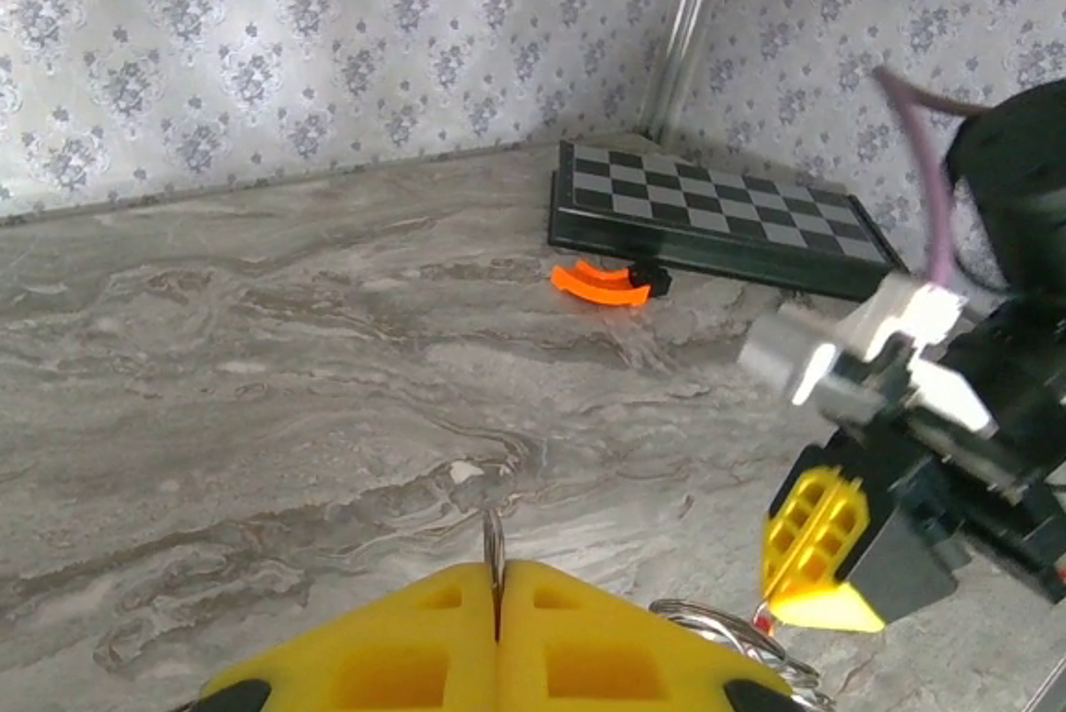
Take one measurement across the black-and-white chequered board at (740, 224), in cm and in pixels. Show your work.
Physical size ≈ 35.6 cm
Edges: (553, 191), (893, 252)
Size in the image = √((893 - 553)² + (252 - 191)²) = 345 px
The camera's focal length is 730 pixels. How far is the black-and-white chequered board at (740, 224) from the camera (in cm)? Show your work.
Distance = focal length · physical size / size in the image = 730 · 35.6 / 345 = 75.3 cm
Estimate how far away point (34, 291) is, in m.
0.556
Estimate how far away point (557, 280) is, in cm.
66.8
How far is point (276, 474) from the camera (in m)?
0.448
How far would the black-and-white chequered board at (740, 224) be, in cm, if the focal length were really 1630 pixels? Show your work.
Distance = focal length · physical size / size in the image = 1630 · 35.6 / 345 = 168.2 cm
